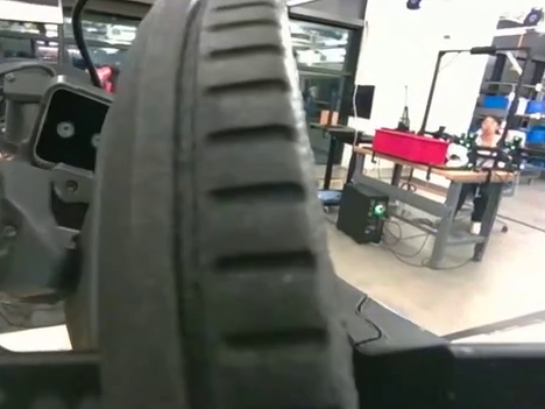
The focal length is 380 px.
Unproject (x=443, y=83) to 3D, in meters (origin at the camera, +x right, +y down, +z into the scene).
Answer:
(1.761, -1.263, 4.133)

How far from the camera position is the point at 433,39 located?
16.401ft

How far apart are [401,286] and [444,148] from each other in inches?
48.98

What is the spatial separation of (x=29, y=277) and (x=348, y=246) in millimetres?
3493

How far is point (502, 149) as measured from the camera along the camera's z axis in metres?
3.427

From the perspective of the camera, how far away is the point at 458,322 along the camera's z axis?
8.497 feet

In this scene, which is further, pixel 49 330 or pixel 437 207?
pixel 437 207

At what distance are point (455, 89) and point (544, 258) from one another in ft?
6.090

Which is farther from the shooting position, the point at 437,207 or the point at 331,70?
the point at 331,70

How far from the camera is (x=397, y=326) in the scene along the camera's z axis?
0.067 metres

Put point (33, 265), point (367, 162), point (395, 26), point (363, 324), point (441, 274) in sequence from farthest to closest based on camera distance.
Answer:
point (395, 26), point (367, 162), point (441, 274), point (33, 265), point (363, 324)

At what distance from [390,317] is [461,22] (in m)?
5.779

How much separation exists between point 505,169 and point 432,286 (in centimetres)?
122.9

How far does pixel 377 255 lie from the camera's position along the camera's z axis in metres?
3.424

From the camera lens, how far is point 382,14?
523.4 centimetres

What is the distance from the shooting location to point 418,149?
3.450 metres

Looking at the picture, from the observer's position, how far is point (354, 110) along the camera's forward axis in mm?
4319

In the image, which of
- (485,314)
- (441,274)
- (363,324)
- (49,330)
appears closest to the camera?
(363,324)

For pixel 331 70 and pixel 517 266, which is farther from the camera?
pixel 331 70

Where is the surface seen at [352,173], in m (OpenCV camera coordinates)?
(0.844, -0.340, 4.203)

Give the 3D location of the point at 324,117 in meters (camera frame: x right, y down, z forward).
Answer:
(0.604, -1.043, 4.615)

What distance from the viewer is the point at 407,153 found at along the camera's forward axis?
3.521 metres

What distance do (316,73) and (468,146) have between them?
100.99 inches
